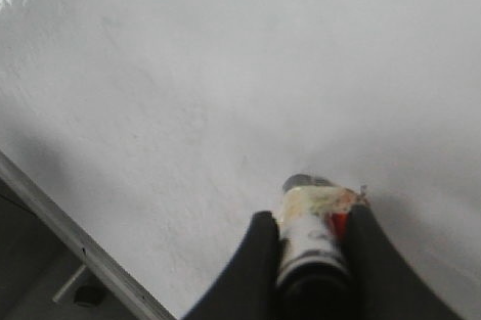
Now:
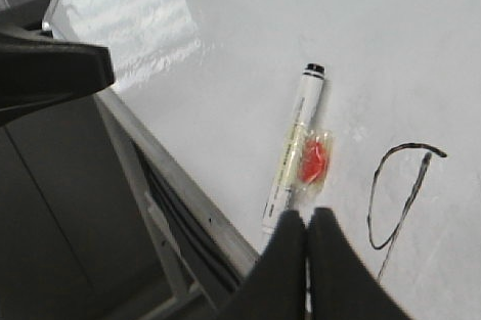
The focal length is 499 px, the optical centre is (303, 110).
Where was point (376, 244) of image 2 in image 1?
hidden
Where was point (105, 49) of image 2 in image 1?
moved
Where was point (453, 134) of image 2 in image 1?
[313, 157]
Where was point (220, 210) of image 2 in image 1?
[90, 237]
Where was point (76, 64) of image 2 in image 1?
moved
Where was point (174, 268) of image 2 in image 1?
hidden
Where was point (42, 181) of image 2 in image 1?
out of view
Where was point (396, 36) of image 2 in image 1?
[216, 19]
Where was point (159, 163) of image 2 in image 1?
[9, 182]
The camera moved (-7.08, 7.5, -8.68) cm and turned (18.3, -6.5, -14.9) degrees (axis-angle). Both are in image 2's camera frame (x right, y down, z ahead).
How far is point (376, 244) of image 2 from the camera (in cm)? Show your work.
In image 1: hidden, so can't triangulate
Depth ≈ 29.9 cm
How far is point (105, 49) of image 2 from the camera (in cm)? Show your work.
In image 1: it moved, so can't triangulate
Depth ≈ 25.8 cm
